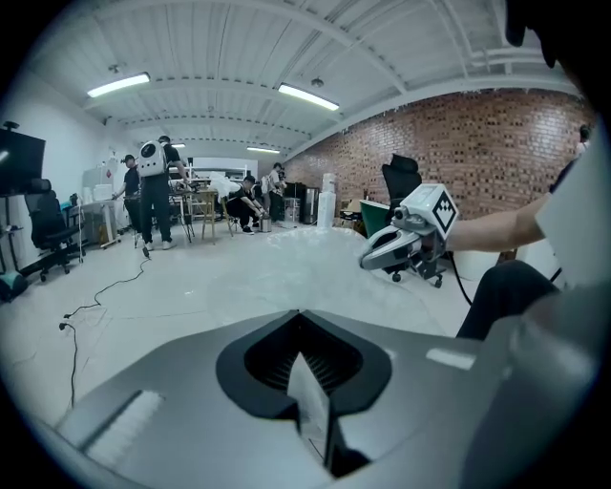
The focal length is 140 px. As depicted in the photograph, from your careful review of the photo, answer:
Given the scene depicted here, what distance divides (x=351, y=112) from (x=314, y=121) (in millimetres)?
1105

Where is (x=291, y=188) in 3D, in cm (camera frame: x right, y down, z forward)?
(-33.2, -175.5, 444.3)

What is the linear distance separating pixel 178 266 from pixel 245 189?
6.271ft

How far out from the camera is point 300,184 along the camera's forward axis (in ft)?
14.09

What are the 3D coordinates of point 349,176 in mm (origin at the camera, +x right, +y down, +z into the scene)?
(1052, -1477, 2916)

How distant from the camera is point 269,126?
11.325 ft

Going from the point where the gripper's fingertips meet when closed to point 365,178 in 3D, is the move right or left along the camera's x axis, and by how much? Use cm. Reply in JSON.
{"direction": "right", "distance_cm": 124.6}

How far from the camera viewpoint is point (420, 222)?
0.19 meters

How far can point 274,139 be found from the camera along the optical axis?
4.34 metres

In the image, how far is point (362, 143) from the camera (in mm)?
2490

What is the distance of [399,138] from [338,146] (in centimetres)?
156.0

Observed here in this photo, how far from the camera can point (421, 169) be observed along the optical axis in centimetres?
165.9

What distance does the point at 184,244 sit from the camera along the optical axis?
1.66 meters

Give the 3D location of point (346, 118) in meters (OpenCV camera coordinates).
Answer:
(1.038, -2.936, 2.695)

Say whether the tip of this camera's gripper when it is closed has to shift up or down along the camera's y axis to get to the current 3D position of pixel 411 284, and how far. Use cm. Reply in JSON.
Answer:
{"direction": "down", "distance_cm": 26.8}

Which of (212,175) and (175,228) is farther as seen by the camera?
(175,228)

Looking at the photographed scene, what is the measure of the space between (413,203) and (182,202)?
4764 mm

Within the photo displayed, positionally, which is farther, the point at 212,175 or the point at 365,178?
the point at 365,178

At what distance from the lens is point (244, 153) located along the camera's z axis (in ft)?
15.25

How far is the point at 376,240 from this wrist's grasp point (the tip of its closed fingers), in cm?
19.7

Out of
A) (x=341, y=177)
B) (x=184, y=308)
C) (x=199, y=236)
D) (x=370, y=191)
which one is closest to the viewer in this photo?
(x=184, y=308)

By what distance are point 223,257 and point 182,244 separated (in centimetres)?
90.7

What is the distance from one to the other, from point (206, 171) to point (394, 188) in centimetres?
576.5

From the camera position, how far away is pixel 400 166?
1.19 meters

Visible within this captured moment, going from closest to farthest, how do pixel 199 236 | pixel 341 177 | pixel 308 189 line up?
pixel 199 236 → pixel 341 177 → pixel 308 189

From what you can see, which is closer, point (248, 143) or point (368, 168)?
point (368, 168)

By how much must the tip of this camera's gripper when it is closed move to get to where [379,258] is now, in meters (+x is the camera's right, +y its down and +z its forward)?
(0.111, -0.030, 0.094)
